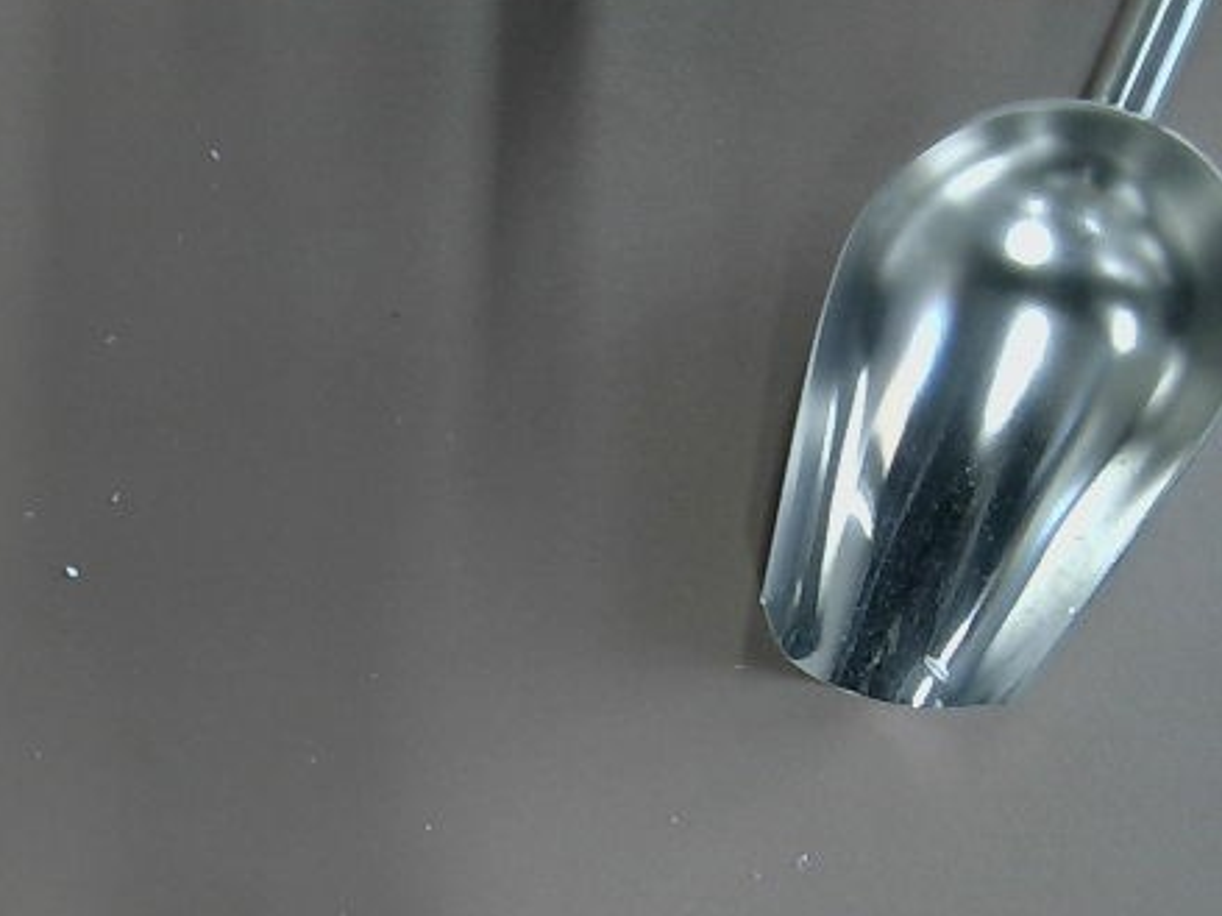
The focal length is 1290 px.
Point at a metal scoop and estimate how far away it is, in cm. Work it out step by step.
Position in the image: (1039, 316)
Edge pixels: (839, 269), (1217, 403)
Size in pixels = √((1217 - 839)² + (403 - 269)²) = 401 px
Real size ≈ 9.7 cm
Depth = focal length · real size / size in pixels = 1290 · 9.7 / 401 = 31.2 cm
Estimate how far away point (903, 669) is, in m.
0.33
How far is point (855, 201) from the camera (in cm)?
34.0
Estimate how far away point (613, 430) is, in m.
0.34
